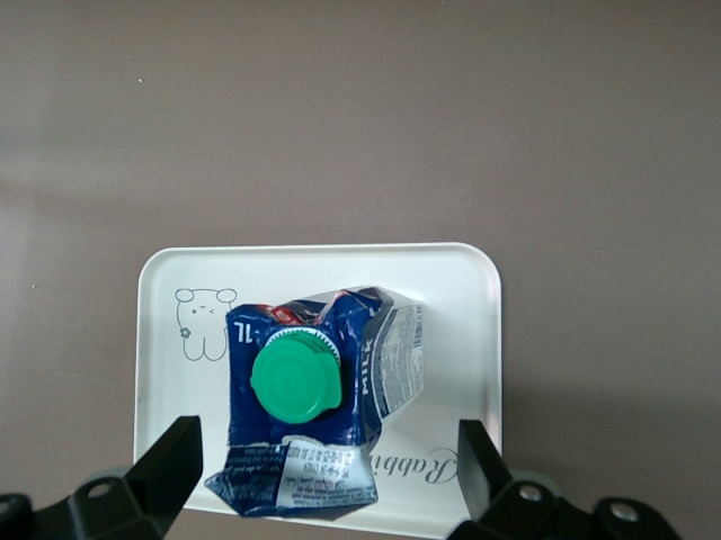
Looking at the spot at pixel <106, 406> and the milk at <303, 388>, what sits nearer the lens is the milk at <303, 388>.
The distance of the milk at <303, 388> from the spot at pixel <595, 291> is about 25.6 centimeters.
The spot at pixel <106, 406> lies at a distance from the spot at pixel <373, 323> of about 33.9 centimeters.
The distance between the lens and the spot at pixel <249, 140> is 38.6 centimeters.
The z-distance from the camera to the spot at pixel <375, 410> is 23.0 centimeters.
Relative to the camera, the spot at pixel <595, 291> sits at a depth of 31.9 centimeters.
